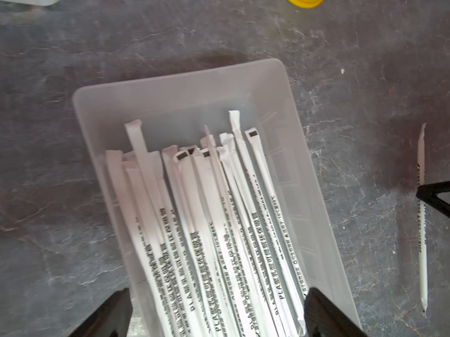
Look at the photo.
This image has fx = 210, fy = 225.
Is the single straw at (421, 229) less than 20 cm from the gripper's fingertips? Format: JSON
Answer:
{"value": false}
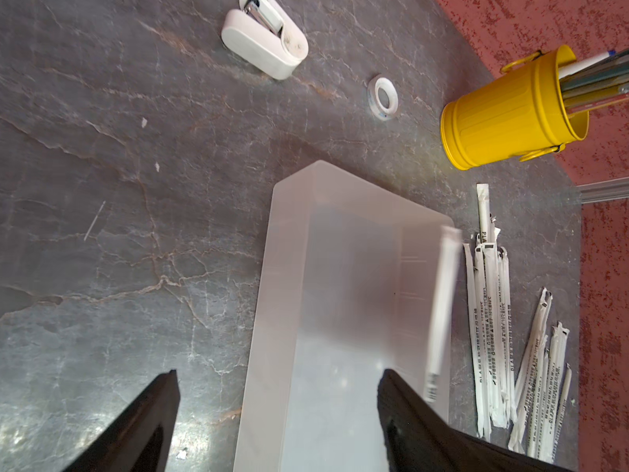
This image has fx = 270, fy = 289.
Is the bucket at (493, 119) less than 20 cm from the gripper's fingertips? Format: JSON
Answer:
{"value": false}
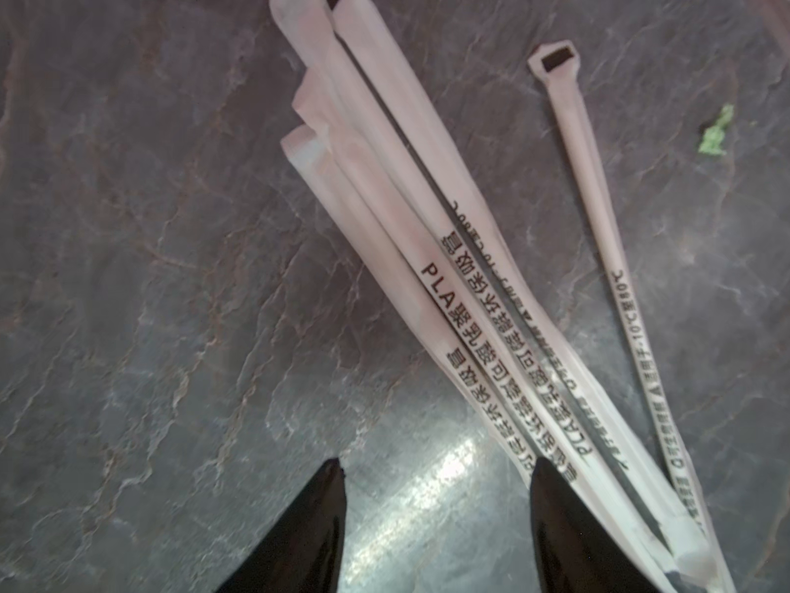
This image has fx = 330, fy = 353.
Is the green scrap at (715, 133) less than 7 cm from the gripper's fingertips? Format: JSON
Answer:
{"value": false}
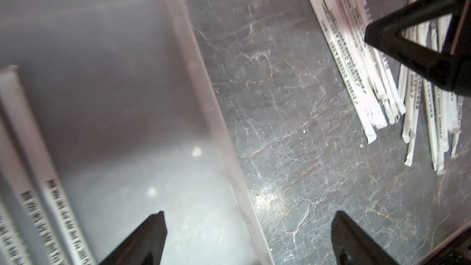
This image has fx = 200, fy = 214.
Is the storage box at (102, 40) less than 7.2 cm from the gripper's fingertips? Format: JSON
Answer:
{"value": false}
